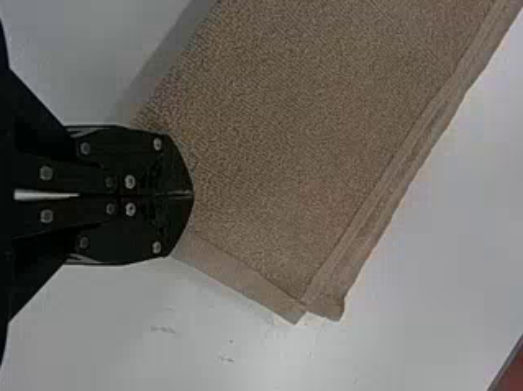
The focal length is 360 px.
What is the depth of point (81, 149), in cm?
13.4
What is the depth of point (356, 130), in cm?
23.6
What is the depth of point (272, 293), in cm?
23.5
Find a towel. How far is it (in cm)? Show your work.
Pixel: (312, 146)
Edges: (192, 34), (418, 167)
Size in the image = √((418 − 192)² + (167 − 34)²) = 262 px
True size ≈ 16.5 cm
Depth = focal length × true size ÷ size in the image = 360 × 16.5 ÷ 262 = 22.7 cm
